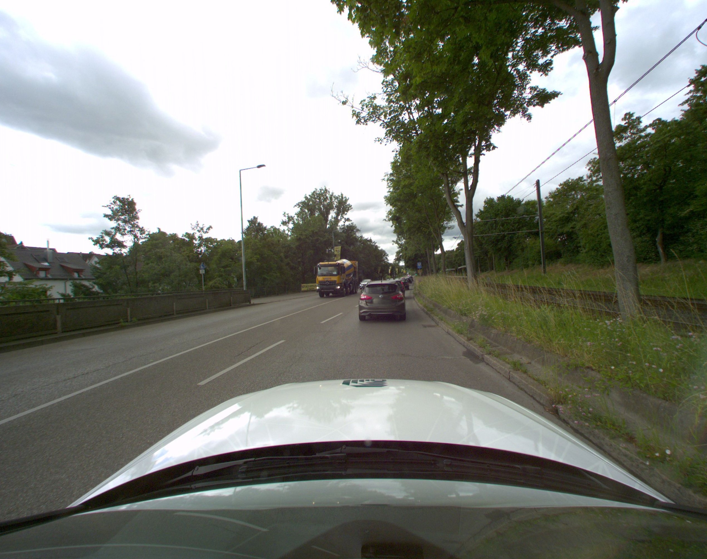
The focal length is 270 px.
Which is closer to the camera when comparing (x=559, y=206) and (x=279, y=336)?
(x=279, y=336)

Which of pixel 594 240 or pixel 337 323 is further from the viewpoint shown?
pixel 594 240

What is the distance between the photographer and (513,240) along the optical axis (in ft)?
132

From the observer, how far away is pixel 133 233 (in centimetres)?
1986

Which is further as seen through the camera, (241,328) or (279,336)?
(241,328)

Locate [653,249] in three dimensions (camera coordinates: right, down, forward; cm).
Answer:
(1984, -195, 1723)

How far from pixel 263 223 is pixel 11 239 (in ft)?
89.0

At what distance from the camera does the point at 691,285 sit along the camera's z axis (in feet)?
42.3

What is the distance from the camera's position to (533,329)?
4238 mm

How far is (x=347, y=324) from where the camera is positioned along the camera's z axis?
9236 millimetres

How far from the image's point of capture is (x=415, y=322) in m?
9.38

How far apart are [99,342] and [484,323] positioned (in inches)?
387

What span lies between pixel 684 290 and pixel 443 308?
13.0m

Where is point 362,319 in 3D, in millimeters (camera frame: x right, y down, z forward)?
(354, 1501, 10157)

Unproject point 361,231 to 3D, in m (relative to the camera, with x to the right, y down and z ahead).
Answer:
(1.99, -11.42, 64.50)

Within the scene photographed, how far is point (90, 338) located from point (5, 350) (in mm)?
1596

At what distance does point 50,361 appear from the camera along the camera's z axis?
18.6 ft

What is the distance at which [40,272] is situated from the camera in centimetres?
3930

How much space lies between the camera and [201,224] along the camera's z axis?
98.0ft

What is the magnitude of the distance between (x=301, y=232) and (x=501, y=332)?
41844 millimetres

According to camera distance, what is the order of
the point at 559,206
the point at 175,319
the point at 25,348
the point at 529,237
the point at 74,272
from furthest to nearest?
the point at 74,272, the point at 529,237, the point at 559,206, the point at 175,319, the point at 25,348

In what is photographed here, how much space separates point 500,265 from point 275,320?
154ft

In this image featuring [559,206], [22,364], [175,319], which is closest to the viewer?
[22,364]
